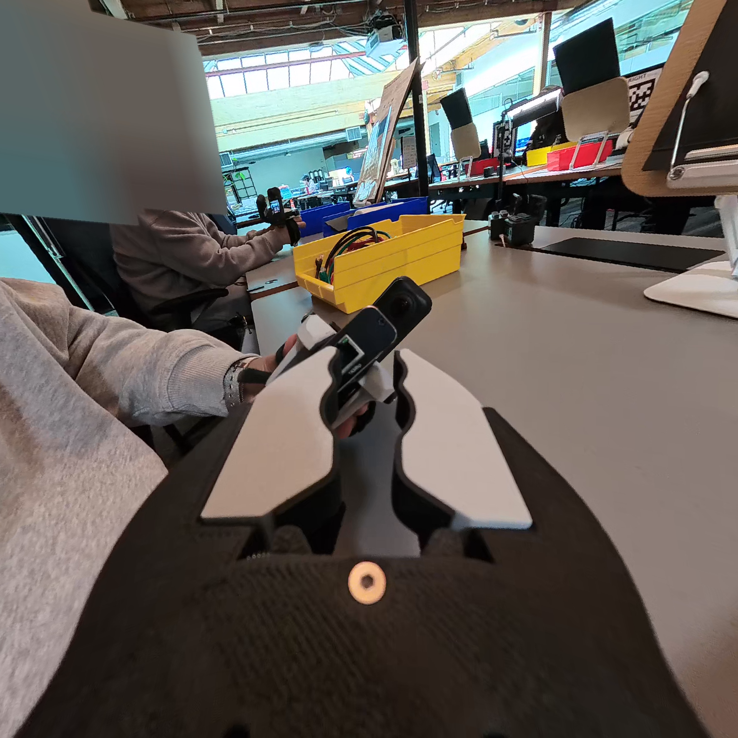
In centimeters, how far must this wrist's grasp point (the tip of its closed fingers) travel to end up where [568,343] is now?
30.2

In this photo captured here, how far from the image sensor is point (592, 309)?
15.77 inches

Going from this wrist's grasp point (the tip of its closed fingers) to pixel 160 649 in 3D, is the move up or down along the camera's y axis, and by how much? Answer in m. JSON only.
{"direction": "down", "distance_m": 0.046}

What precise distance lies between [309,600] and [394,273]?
549 mm

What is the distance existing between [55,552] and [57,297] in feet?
0.88

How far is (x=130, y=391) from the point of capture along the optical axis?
1.041 feet

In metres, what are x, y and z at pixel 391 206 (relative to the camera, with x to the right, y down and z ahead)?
(0.065, -0.479, 0.912)

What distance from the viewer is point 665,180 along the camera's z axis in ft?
1.09

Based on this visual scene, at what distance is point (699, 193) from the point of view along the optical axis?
312 mm

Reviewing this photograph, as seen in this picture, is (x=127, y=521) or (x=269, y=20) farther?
(x=269, y=20)

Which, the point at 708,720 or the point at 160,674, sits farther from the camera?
the point at 708,720

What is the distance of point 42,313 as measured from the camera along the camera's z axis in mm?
288

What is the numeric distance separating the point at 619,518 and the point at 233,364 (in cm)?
32.4

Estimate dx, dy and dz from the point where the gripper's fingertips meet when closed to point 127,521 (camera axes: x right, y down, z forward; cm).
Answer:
(-15.9, 10.7, 5.8)

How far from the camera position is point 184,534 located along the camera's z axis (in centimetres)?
6.0

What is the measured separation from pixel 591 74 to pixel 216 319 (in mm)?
2080

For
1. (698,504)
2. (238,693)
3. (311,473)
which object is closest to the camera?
(238,693)

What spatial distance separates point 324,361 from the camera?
11.6 cm

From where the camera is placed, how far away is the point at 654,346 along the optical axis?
314 millimetres

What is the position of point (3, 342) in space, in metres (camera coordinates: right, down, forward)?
(-0.258, -0.019, 0.218)

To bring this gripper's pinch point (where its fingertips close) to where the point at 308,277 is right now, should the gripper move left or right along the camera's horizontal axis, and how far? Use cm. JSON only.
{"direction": "left", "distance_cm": 12.0}

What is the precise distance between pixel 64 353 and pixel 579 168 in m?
2.43

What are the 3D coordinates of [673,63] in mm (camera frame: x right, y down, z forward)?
(324, -324, 329)

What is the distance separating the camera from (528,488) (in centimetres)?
7.1

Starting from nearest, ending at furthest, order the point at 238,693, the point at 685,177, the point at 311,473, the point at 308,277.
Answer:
1. the point at 238,693
2. the point at 311,473
3. the point at 685,177
4. the point at 308,277

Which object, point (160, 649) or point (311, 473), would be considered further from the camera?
point (311, 473)

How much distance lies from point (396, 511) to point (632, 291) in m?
0.51
